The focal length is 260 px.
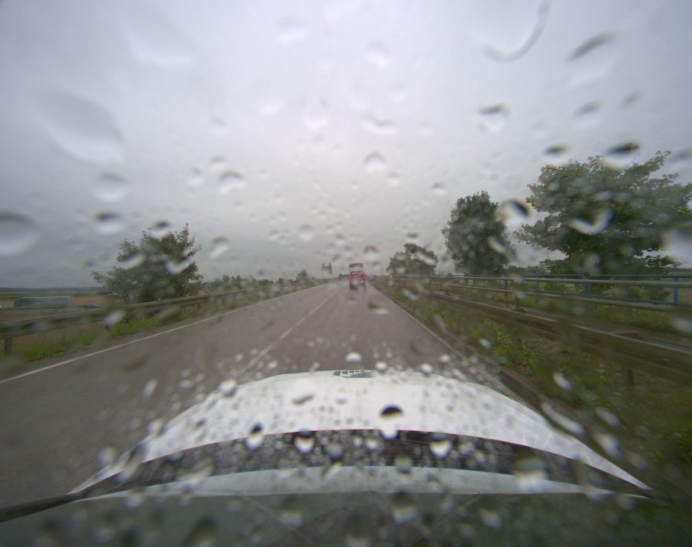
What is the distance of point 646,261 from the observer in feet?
29.8

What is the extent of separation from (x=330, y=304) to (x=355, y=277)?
14488mm

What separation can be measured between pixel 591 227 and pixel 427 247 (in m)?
28.3

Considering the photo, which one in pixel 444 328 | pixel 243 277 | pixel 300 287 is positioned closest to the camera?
pixel 444 328

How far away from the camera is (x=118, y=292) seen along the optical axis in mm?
14037

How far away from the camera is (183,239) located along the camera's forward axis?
1577cm

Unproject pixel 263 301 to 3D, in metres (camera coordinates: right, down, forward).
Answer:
(-4.99, 1.70, 14.86)

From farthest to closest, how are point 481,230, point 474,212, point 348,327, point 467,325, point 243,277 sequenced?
point 243,277 > point 474,212 > point 481,230 > point 348,327 > point 467,325

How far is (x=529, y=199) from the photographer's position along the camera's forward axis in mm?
10746

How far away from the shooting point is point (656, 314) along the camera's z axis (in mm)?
5826

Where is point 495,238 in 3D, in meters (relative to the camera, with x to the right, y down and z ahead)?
(10.60, -2.39, 18.95)

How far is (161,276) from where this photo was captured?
550 inches

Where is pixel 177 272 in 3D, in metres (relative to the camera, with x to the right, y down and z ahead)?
(-9.95, 0.05, 14.84)

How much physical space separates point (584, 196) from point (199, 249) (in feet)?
63.2

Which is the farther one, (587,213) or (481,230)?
(481,230)

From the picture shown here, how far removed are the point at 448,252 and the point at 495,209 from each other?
466 centimetres

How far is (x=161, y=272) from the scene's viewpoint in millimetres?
15409

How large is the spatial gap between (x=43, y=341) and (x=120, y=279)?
886 cm

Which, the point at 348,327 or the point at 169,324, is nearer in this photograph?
the point at 348,327

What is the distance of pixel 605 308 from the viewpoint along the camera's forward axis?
7.55 m

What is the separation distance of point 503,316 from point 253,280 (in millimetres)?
21152

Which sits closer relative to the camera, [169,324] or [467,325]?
[467,325]

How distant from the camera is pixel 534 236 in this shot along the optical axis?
1123 centimetres
